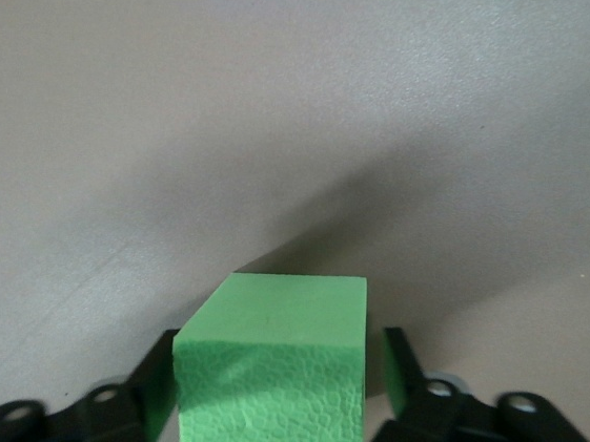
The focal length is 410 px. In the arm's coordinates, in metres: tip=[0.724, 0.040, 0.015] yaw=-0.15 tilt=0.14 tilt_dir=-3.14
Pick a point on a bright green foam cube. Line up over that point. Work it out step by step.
Bright green foam cube: at (270, 353)
Spot straight below the gripper: (285, 339)
Gap right in the picture ≈ 0.004 m
Gap up in the picture ≈ 0.018 m, ignoring height (the point only appears below the landing spot because of the viewpoint)
Picture right, in the arm's axes = (cos(yaw), sin(yaw)) = (cos(-0.15), sin(-0.15)) = (0.989, -0.149)
Picture up, in the arm's axes = (-sin(yaw), cos(yaw)) = (0.149, 0.989)
Move = gap right × picture right + gap up × picture up = 0.004 × (0.989, -0.149) + 0.018 × (0.149, 0.989) = (0.007, 0.017) m
Goal = tip + move = (0.724, 0.040) + (0.007, 0.017) = (0.731, 0.057) m
Length of the move = √(0.007² + 0.017²) = 0.018 m
Already lined up (within 0.02 m)? 0.018 < 0.02, so yes
